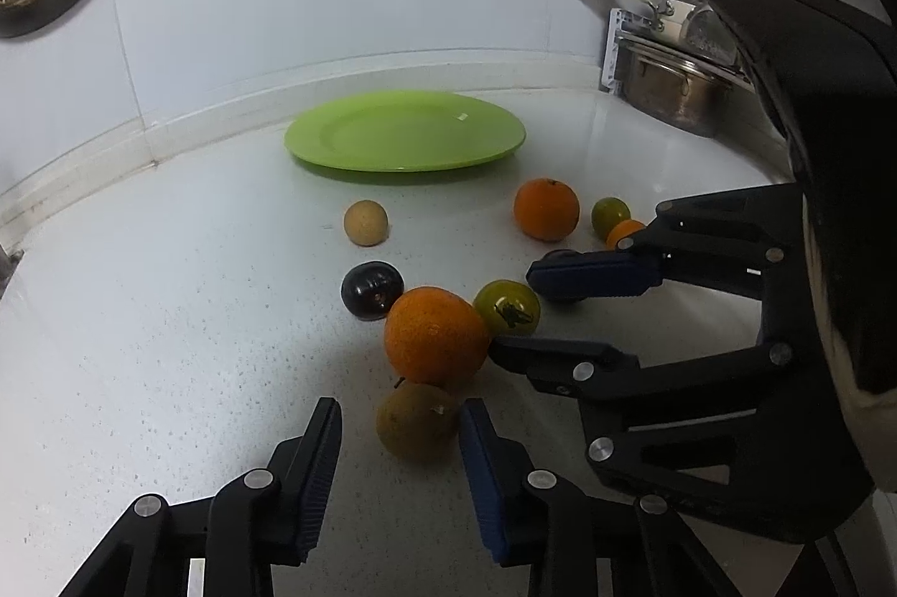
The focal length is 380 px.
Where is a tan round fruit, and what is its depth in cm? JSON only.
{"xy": [366, 223], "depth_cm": 20.5}
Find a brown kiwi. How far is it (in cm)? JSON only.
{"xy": [415, 420], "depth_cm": 11.5}
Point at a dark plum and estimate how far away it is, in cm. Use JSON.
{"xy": [372, 291], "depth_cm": 16.4}
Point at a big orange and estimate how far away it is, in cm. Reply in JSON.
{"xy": [434, 335], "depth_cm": 13.0}
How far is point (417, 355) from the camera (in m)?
0.130
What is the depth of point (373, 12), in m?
0.352
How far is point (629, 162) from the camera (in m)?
0.308
